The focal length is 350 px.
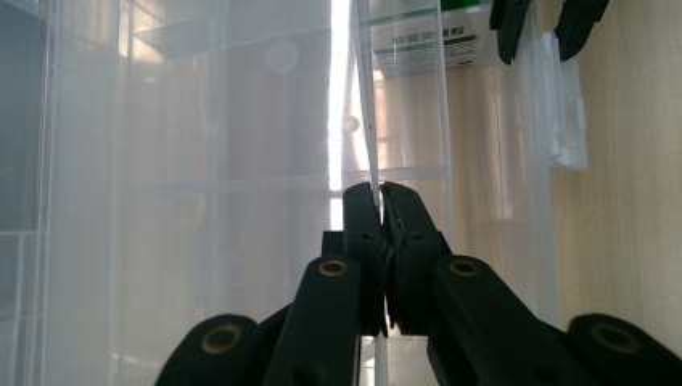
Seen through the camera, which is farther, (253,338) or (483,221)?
(483,221)

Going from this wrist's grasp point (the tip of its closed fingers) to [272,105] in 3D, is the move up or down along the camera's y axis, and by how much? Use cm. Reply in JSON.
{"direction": "up", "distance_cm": 5.7}

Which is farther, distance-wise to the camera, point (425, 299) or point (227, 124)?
point (227, 124)

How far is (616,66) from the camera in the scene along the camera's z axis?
0.244 meters

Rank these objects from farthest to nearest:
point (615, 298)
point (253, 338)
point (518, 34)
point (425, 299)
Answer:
point (615, 298) > point (518, 34) > point (425, 299) > point (253, 338)

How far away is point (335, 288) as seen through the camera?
6.8cm

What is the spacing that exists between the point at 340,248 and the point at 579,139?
0.598ft

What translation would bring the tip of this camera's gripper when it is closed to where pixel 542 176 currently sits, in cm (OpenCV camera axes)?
(8.6, -1.4, 5.4)

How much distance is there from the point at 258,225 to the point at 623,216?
0.797ft

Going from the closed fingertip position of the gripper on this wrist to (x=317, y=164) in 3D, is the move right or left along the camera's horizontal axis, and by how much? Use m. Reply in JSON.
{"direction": "left", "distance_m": 0.023}

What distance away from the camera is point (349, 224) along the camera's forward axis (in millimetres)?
92

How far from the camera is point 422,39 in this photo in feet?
0.757

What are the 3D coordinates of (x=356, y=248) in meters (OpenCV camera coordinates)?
(0.004, 0.014, 0.083)

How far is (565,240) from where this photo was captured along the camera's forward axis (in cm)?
24.4

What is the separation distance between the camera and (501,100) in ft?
0.869

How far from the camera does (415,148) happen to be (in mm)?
279

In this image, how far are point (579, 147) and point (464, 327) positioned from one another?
0.619ft

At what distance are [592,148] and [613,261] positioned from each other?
79 mm

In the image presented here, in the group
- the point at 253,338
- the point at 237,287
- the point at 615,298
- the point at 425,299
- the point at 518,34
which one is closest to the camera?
the point at 253,338

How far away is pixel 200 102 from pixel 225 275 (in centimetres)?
11.0

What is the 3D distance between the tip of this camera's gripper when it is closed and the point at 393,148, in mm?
179

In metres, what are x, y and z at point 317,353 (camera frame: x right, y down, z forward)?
(-0.004, 0.025, 0.054)

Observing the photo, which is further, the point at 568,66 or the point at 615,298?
the point at 615,298

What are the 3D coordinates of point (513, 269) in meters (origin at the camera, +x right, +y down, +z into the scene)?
(0.126, 0.057, 0.252)

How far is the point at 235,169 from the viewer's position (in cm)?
20.9

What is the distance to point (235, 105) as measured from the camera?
8.35 inches

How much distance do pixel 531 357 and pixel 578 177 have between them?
0.242m
